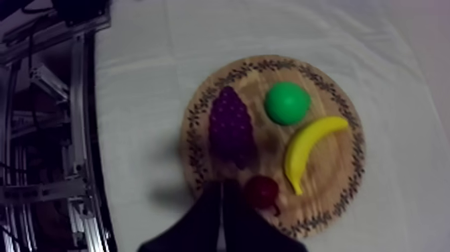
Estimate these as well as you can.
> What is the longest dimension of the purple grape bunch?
117 millimetres
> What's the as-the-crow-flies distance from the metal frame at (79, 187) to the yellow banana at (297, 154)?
329 millimetres
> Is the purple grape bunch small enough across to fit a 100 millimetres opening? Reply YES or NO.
YES
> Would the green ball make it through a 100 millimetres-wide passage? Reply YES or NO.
YES
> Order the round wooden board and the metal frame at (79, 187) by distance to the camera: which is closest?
the metal frame
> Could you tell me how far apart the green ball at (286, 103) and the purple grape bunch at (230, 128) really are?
87 millimetres
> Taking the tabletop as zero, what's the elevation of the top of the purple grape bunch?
44 millimetres
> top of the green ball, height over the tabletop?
55 millimetres
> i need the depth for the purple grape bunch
358 millimetres
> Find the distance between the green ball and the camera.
365 millimetres
